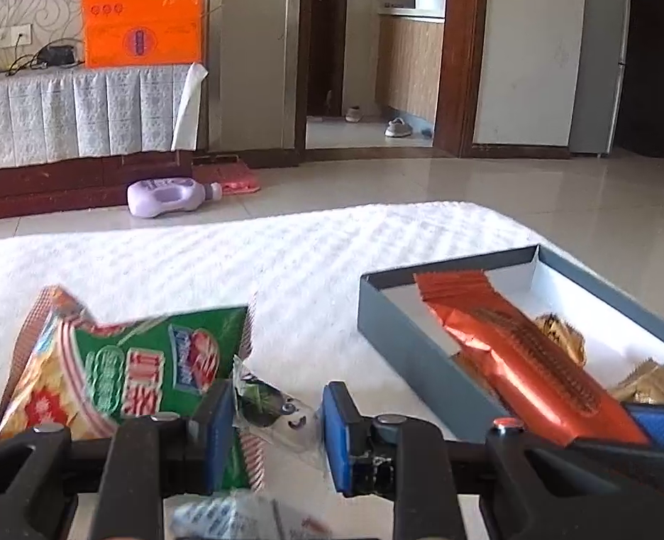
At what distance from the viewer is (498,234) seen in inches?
21.02

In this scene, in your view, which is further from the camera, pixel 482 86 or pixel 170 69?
pixel 482 86

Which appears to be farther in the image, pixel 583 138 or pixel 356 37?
pixel 356 37

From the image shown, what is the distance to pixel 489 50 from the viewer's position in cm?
256.1

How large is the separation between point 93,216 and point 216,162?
0.635 metres

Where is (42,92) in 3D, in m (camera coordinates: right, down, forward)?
(-0.942, -0.591, 1.486)

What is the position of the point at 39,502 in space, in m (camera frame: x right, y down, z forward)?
(-0.046, 0.038, 0.069)

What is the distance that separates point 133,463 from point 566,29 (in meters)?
3.316

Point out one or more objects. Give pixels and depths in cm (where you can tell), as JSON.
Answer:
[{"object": "small clear packet", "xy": [274, 414]}, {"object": "large green chip bag", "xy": [132, 372], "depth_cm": 21.4}, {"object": "bar", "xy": [515, 354], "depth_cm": 13.7}, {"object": "white-covered bench", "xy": [139, 279], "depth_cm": 40.2}]

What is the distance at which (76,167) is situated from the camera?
1665mm

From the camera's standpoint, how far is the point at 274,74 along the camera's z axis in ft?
7.159

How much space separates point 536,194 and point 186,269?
7.243 feet

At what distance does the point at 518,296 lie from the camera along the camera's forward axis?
0.412m

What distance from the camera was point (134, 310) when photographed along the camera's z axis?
0.362 meters

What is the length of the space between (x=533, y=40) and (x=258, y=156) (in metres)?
1.700

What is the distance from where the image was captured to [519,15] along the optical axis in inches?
99.64

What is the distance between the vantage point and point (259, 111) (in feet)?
7.336

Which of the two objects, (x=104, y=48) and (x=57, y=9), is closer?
(x=104, y=48)
